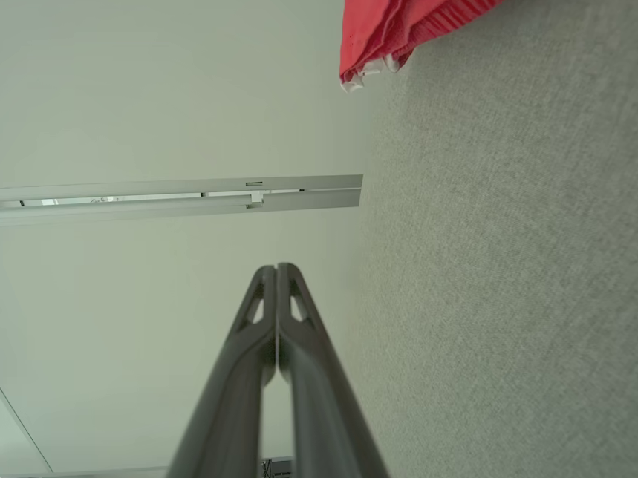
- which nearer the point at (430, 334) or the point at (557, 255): point at (557, 255)
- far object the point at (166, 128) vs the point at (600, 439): point at (166, 128)
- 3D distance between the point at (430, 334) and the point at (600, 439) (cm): 12.5
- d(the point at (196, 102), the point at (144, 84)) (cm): 9.7
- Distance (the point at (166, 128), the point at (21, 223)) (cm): 36.6
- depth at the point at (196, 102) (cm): 65.4
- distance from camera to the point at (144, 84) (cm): 61.8
